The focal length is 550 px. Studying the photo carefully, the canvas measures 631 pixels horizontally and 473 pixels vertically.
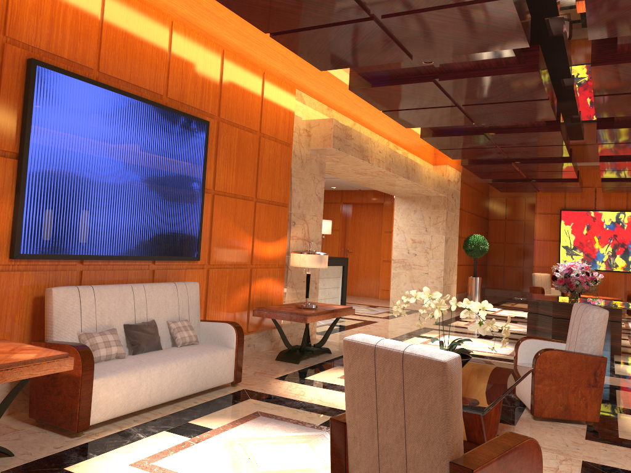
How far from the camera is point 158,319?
475 cm

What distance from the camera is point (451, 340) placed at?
8.61 metres

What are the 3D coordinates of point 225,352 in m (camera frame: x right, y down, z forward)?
(-0.81, 1.24, 4.91)

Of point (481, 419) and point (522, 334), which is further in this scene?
point (522, 334)

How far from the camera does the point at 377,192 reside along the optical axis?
15295mm

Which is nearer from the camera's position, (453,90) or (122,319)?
(122,319)

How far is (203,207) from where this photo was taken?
18.4ft

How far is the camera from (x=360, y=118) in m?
9.30

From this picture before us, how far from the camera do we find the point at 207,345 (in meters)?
4.96

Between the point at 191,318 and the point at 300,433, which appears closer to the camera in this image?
the point at 300,433

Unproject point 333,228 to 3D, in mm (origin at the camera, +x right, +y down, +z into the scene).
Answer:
(528, 393, 15853)

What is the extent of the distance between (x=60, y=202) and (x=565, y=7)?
556 centimetres

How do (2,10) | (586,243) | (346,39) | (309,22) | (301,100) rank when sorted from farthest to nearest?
1. (586,243)
2. (301,100)
3. (346,39)
4. (309,22)
5. (2,10)

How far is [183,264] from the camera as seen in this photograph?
5468 mm

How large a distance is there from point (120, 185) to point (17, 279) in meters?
1.14

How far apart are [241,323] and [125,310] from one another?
2.09 meters

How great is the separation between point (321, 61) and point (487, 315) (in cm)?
881

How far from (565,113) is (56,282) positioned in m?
9.53

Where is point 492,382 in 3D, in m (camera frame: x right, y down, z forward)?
(1.20, 1.14, 3.71)

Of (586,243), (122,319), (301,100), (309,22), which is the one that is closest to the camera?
(122,319)

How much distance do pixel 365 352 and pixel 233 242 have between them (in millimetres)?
4064

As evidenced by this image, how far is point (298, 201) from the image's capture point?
755cm

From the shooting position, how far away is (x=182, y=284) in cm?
510
